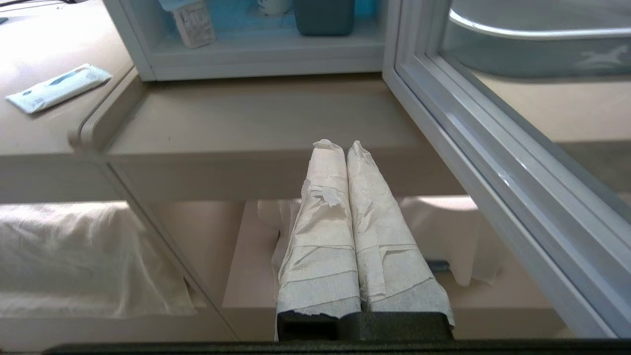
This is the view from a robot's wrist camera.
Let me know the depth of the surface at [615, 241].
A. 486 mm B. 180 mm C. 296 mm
B
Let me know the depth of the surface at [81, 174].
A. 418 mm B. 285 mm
A
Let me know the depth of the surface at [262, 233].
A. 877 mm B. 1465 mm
A
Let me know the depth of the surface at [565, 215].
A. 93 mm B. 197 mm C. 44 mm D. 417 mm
B
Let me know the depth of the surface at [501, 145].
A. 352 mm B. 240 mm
B
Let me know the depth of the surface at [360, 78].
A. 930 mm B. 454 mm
B
